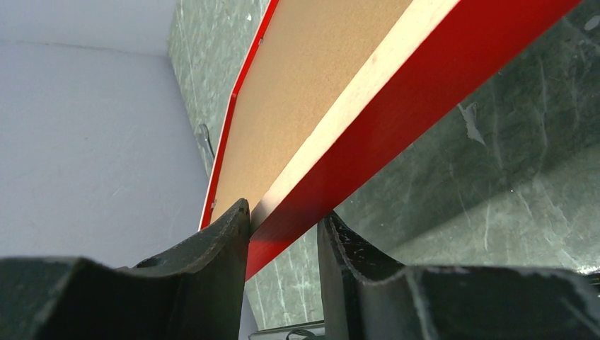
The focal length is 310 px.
Is pixel [18, 146] in front of pixel [567, 98], as seen from the camera?
(1) No
(2) Yes
1
Is pixel [523, 138] in front of pixel [68, 250], as seen from the camera?
(1) No
(2) Yes
2
Is pixel [395, 81] in front of pixel [154, 191], as seen from the camera?
(1) No
(2) Yes
2
Need depth of pixel [137, 178] from the camera.
(1) 387 millimeters
(2) 619 millimeters
2
So how far is pixel [154, 191] from pixel [137, 178]?
(1) 90 millimeters
(2) 193 millimeters
(3) 42 millimeters
3
Find the real distance, not the image one, between pixel [68, 250] and pixel [523, 138].
(1) 398 millimeters
(2) 638 millimeters
2
Measure how far pixel [18, 146] and pixel [395, 81] are from each other.
(1) 703 millimeters
(2) 1415 millimeters
1
